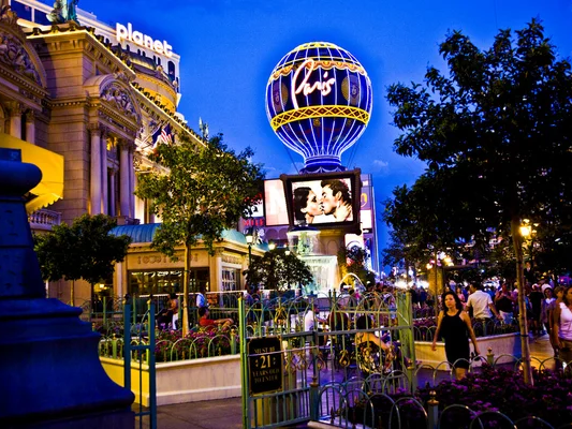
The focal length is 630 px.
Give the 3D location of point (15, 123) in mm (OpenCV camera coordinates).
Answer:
(-14918, -5003, 35048)

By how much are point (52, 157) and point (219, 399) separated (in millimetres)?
7760

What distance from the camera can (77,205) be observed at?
129 ft

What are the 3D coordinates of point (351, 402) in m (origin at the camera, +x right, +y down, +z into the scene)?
(1.01, 2.90, 9.73)

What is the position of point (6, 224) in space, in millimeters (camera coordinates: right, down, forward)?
(-1697, 62, 3866)

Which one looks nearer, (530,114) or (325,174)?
(530,114)

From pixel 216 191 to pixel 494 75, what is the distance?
11411 mm

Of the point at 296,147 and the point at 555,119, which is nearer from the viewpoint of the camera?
the point at 555,119

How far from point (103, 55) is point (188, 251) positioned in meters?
27.8

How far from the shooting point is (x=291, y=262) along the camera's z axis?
3544cm

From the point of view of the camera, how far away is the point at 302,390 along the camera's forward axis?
8.74 meters

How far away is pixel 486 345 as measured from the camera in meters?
15.8

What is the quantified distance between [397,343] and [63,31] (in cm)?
3509

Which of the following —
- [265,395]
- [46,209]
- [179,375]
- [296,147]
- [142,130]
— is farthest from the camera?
[296,147]

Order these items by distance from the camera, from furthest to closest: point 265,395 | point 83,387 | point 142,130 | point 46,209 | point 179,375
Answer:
point 142,130 > point 46,209 > point 179,375 > point 265,395 > point 83,387

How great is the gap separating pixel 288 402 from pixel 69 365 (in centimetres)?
522

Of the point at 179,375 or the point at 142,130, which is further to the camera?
the point at 142,130

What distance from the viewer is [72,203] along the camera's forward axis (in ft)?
130

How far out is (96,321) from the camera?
18443mm

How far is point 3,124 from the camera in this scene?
34.8 metres

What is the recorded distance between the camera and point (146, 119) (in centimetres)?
5449

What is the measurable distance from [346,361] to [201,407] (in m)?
2.88

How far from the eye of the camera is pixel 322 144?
70.2m
